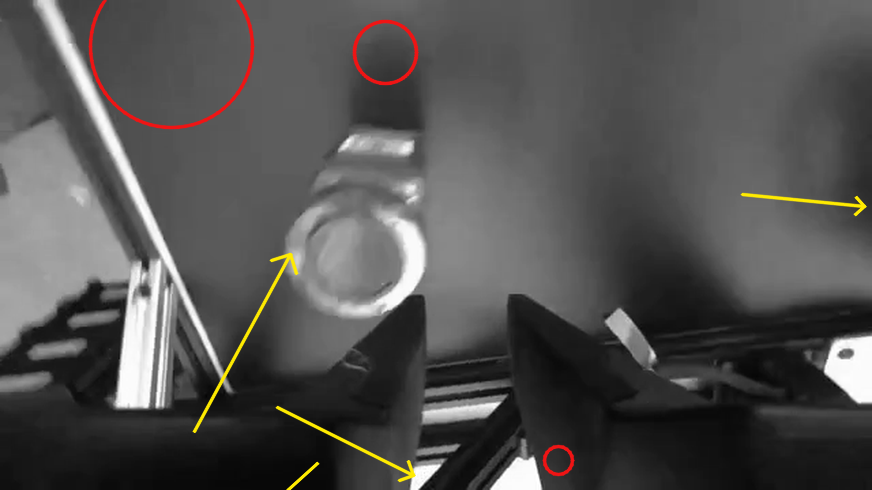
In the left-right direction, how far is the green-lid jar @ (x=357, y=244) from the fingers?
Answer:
34 mm left, more or less.
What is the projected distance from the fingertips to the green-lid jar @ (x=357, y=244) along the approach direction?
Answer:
Around 32 mm to go.
